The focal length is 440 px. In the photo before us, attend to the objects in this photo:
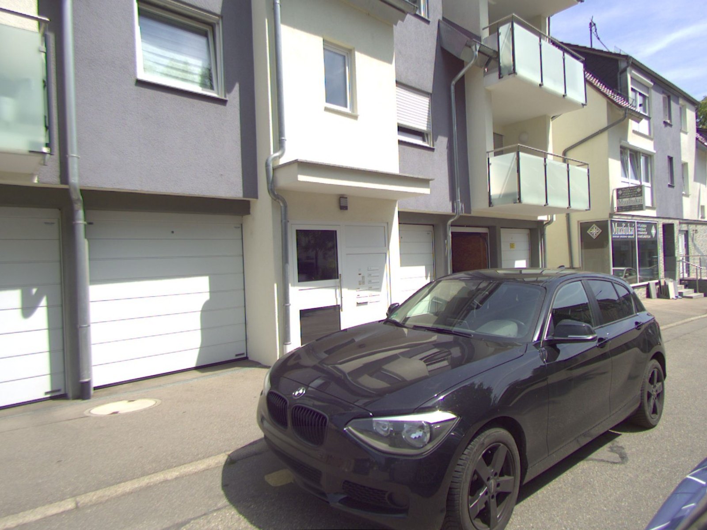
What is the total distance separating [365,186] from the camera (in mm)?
6812

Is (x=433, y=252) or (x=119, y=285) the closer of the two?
(x=119, y=285)

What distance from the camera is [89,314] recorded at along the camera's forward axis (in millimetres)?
5392

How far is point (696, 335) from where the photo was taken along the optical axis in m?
9.28

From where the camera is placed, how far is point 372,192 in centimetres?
747

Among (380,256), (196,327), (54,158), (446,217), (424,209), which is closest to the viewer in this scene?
(54,158)

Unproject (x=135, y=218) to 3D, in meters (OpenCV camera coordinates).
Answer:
(-3.00, -0.61, 6.01)

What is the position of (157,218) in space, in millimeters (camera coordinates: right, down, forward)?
(-2792, -632, 6203)

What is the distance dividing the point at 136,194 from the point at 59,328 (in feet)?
6.09

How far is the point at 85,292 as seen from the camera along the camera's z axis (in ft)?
17.1

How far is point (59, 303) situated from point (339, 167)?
158 inches

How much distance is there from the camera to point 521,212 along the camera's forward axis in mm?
12259

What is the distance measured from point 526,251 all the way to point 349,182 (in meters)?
9.02

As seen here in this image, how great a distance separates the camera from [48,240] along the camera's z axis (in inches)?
210

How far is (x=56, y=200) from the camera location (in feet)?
16.9

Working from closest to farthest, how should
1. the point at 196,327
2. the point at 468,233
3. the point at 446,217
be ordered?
the point at 196,327
the point at 446,217
the point at 468,233

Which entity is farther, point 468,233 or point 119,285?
point 468,233

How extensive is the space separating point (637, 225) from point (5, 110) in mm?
18193

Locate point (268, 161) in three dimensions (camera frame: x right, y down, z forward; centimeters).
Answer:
(-122, -142, 626)

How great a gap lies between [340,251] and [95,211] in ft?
11.8

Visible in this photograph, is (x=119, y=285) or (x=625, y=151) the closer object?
(x=119, y=285)

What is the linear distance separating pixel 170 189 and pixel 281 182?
1.49 meters

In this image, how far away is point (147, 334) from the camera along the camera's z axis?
6.09m
